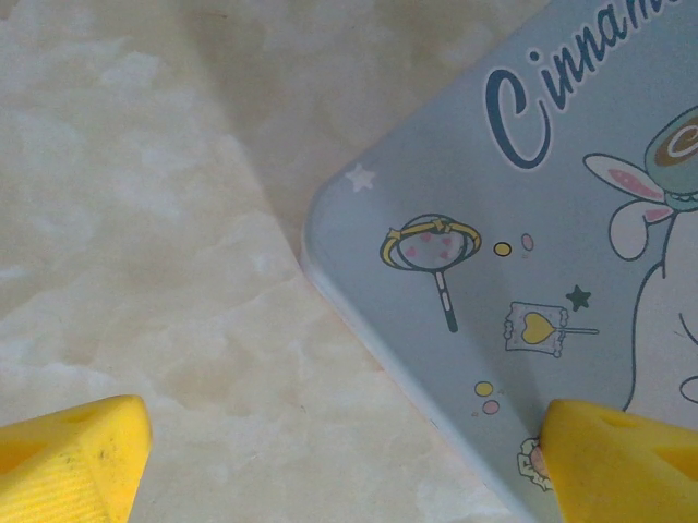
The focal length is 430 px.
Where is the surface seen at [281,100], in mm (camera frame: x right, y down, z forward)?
(-23, -64, 165)

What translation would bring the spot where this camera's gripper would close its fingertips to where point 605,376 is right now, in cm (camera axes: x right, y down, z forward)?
(5.8, -0.9, 0.1)

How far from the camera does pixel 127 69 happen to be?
0.519ft

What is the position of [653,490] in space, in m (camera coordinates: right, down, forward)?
(0.046, 0.033, 0.062)

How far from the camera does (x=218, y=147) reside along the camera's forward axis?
0.161 metres

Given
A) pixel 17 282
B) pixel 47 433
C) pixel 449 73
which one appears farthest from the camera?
pixel 449 73

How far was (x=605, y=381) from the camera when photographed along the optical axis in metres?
0.094

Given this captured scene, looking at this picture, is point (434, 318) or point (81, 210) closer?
point (434, 318)

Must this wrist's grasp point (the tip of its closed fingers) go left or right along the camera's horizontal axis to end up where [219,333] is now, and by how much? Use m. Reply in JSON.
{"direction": "left", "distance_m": 0.045}

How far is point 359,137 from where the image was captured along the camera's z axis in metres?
0.169

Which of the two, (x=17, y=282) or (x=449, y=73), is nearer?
(x=17, y=282)

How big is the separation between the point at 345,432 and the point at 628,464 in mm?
107

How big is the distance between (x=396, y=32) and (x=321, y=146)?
5.8 cm

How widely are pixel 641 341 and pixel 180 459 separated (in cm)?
14.7

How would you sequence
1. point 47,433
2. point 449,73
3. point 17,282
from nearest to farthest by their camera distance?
point 47,433 → point 17,282 → point 449,73

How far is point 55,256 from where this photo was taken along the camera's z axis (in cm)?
15.0

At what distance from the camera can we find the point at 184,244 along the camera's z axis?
0.157 m

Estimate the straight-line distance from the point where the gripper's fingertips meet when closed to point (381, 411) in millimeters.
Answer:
74

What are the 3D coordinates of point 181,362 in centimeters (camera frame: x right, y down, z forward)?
(-5.8, 3.5, 15.4)

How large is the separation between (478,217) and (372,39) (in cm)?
11.3

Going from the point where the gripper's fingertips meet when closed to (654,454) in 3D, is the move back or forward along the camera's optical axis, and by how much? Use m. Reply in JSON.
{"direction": "back", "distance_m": 0.026}

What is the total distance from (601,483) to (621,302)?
0.042 m

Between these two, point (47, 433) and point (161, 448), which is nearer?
point (47, 433)

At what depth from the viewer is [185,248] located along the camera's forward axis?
0.515ft

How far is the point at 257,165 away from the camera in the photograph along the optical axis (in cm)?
16.3

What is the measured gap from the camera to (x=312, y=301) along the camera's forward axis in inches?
6.36

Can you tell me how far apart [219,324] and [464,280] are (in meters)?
0.097
